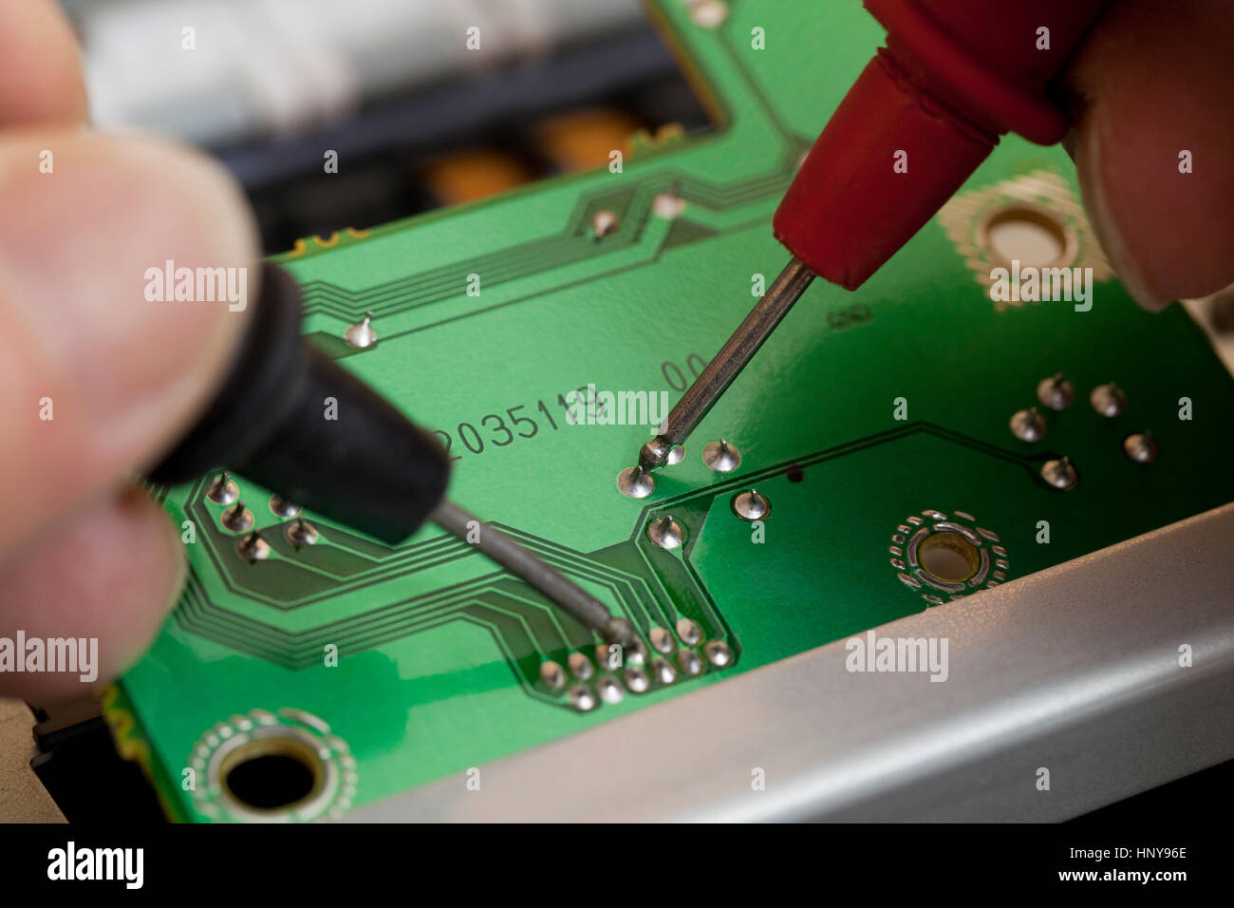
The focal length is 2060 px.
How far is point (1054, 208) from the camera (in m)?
0.171
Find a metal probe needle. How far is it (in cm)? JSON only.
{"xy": [727, 365], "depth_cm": 14.7}
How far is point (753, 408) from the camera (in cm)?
15.5
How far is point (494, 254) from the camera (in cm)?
16.2
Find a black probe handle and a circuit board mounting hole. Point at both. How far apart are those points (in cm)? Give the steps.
Black probe handle: pixel (311, 428), depth ≈ 12.5 cm
Circuit board mounting hole: pixel (271, 773), depth ≈ 13.8 cm
Offset across the image ≈ 2.3 cm
Depth offset = 13.8 − 12.5 = 1.3 cm
Straight-line distance = √(offset across the image² + depth offset²) = √(2.3² + 1.3²) = 2.6 cm
